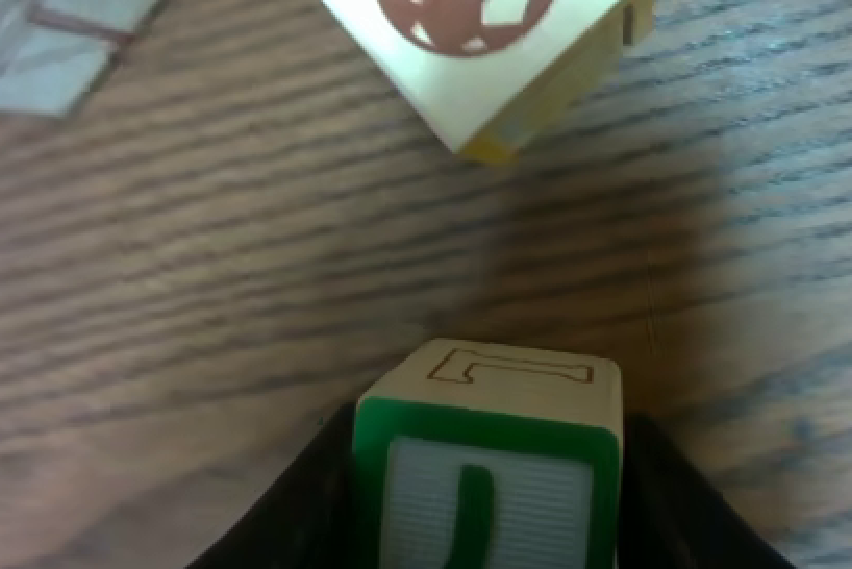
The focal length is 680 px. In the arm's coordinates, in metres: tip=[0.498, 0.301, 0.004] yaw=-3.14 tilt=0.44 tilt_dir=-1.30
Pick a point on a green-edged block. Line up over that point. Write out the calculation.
Green-edged block: pixel (488, 397)
Going straight down, the gripper lands at: (515, 445)
Offset right in the image ~ -0.001 m
Offset up in the image ~ 0.013 m
Image right, in the arm's axes = (cos(yaw), sin(yaw)) = (cos(-3.14), sin(-3.14)) = (-1.000, -0.002)
Image up, in the arm's axes = (-sin(yaw), cos(yaw)) = (0.002, -1.000)
Move = offset right * image right + offset up * image up = -0.001 * (-1.000, -0.002) + 0.013 * (0.002, -1.000) = (0.001, -0.013) m
Goal = tip + move = (0.498, 0.301) + (0.001, -0.013) = (0.499, 0.288) m
Length of the move = sqrt(0.001**2 + (-0.013)**2) = 0.013 m
Lined up already (within 0.02 m)? 0.013 < 0.02, so yes
